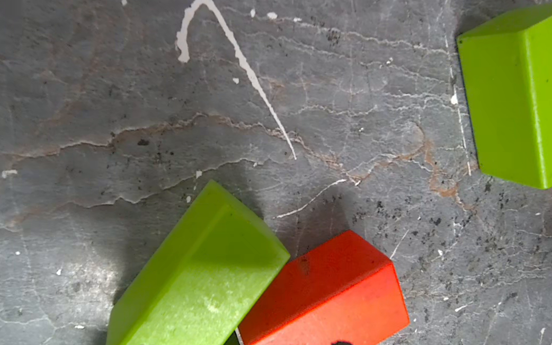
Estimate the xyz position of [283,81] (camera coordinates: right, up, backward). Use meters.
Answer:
(0.002, 0.032, -0.135)

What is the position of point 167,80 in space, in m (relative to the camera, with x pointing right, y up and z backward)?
(-0.038, 0.030, -0.121)

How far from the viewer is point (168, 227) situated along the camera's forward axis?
0.132 meters

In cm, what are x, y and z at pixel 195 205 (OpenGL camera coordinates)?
(-3.0, -1.1, -12.6)

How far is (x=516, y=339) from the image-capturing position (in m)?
0.213

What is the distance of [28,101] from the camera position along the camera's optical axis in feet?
0.352

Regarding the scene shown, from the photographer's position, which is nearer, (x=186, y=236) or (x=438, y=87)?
(x=186, y=236)

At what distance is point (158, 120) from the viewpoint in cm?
12.3

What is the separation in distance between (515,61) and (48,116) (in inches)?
6.41

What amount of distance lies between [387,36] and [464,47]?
3.3 cm

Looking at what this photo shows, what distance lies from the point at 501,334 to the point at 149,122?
0.695ft

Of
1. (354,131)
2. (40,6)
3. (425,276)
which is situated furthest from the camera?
(425,276)

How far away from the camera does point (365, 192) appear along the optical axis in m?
0.158

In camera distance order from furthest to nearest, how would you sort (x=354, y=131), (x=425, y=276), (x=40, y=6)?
(x=425, y=276) → (x=354, y=131) → (x=40, y=6)

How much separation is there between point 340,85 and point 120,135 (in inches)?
3.35

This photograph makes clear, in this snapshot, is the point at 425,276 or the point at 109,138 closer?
the point at 109,138

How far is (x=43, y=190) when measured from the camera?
114 mm

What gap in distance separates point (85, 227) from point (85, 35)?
0.201 ft

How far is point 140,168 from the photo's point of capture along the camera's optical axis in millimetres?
124

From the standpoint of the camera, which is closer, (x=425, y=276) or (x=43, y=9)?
(x=43, y=9)

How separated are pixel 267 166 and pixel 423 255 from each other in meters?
0.090

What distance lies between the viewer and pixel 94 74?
112 mm

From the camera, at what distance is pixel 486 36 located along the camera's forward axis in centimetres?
14.3
